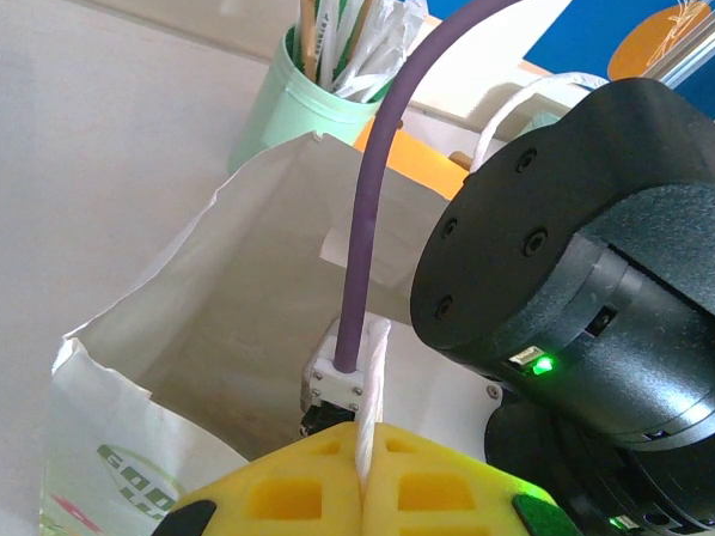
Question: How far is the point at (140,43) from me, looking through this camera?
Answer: Approximately 21.2 inches.

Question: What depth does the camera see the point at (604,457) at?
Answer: Approximately 5.4 inches.

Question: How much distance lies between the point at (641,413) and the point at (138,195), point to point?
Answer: Approximately 17.0 inches.

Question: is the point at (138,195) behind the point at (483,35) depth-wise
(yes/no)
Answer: No.

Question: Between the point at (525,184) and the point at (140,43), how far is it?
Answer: Approximately 22.6 inches.

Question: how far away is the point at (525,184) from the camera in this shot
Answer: Approximately 4.0 inches.

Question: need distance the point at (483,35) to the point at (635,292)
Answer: Approximately 29.1 inches.

